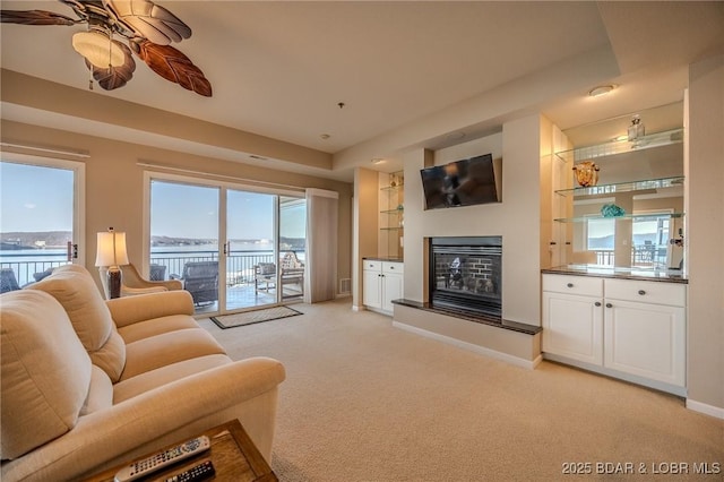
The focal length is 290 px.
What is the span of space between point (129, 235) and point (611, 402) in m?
5.05

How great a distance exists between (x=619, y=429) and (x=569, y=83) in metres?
2.52

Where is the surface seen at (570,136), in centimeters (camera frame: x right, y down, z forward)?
(233, -117, 323)

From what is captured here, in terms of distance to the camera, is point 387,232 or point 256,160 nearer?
point 256,160

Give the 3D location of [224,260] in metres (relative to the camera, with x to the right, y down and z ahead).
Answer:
(-2.08, 0.30, 4.38)

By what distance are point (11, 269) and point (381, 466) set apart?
4.14 metres

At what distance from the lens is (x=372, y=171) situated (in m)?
4.99

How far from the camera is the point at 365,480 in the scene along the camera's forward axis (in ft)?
4.63

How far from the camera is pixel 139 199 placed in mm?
3637

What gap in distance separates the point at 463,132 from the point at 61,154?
14.5 feet

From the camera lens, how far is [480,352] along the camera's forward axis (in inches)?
117

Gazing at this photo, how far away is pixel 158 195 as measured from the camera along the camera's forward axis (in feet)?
12.7

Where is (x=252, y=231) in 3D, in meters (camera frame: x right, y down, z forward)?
(-1.81, -0.16, 4.79)

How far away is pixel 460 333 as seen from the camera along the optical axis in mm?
3137

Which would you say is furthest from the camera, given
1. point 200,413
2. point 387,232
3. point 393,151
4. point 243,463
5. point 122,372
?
point 387,232

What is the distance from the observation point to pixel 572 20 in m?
1.96

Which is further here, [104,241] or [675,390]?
[104,241]

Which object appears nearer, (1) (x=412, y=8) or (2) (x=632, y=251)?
(1) (x=412, y=8)

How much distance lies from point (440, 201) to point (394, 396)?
7.53 ft

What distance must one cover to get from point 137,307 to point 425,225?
3094mm

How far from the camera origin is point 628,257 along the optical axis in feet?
9.38

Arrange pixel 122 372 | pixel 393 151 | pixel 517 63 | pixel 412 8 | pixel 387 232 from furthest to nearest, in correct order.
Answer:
1. pixel 387 232
2. pixel 393 151
3. pixel 517 63
4. pixel 412 8
5. pixel 122 372

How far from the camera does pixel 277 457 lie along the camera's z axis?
1562mm
